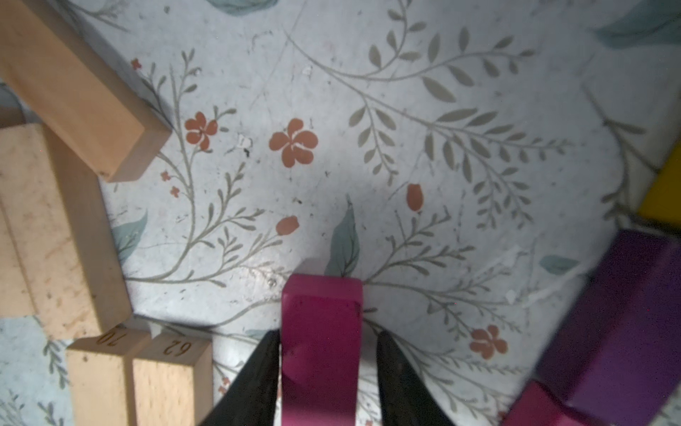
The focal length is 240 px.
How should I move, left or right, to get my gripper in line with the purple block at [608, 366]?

right

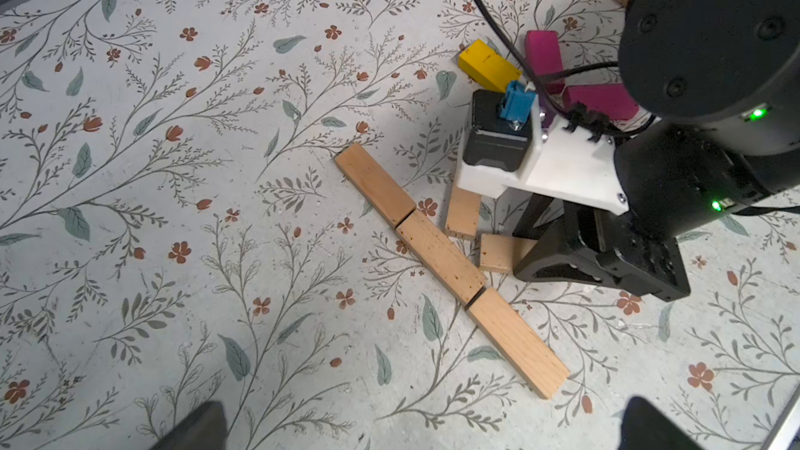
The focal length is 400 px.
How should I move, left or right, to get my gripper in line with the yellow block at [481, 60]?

right

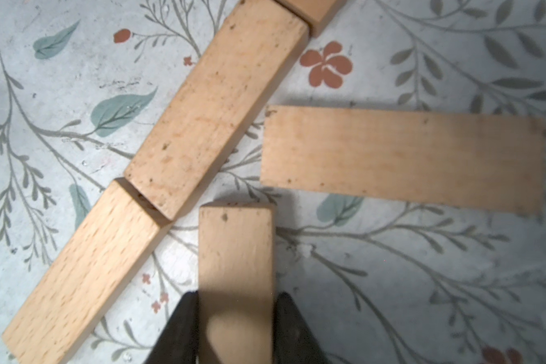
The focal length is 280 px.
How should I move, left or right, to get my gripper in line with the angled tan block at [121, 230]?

left

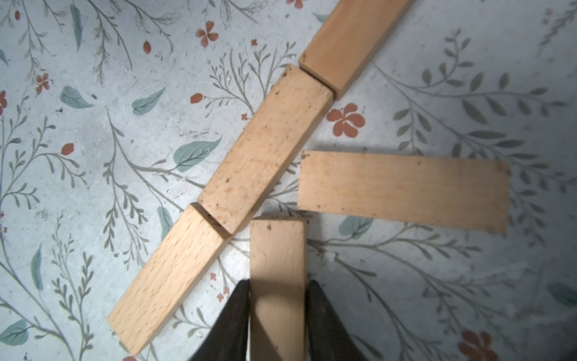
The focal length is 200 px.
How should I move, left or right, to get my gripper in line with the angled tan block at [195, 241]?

left

